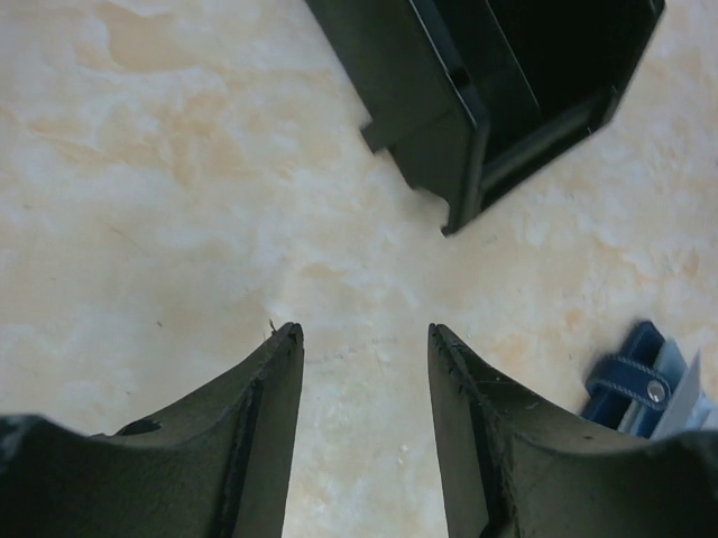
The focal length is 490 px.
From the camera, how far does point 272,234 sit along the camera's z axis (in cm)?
21.7

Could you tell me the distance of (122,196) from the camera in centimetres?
19.5

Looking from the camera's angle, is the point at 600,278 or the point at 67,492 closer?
the point at 67,492

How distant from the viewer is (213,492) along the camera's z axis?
61 millimetres

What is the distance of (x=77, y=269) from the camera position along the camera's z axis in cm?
18.8

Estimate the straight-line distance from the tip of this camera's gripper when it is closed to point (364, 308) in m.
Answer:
0.083

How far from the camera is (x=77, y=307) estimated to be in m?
0.187

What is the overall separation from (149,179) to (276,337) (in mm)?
112

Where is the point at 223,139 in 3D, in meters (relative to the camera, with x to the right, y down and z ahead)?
(-0.059, -0.056, 0.211)

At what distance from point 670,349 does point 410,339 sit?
164 millimetres

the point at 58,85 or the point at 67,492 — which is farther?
the point at 58,85

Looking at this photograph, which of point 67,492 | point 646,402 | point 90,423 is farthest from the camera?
point 646,402

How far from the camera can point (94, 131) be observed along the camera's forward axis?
192mm

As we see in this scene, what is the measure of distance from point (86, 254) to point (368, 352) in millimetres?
128

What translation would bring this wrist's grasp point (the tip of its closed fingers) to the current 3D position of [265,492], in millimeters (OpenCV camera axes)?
(-19, 24, -57)

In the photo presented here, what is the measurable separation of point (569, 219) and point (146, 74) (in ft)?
0.768

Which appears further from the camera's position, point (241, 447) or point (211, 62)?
point (211, 62)

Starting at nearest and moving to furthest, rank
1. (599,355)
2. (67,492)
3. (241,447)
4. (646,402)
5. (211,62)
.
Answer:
1. (67,492)
2. (241,447)
3. (211,62)
4. (646,402)
5. (599,355)

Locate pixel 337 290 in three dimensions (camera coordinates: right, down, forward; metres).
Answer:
(-0.010, 0.010, 0.228)

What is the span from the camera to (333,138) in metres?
0.230

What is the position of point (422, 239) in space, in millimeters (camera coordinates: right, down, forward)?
(32, -15, 246)

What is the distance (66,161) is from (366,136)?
0.125m

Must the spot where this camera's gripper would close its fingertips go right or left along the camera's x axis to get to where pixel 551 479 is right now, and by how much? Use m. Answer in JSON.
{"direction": "right", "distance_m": 0.019}

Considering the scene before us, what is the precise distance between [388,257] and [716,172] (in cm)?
26.7

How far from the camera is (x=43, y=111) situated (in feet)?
0.607

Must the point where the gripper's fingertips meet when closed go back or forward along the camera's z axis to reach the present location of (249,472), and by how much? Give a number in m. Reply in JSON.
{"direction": "back", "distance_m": 0.070}

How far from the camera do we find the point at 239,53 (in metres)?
0.215
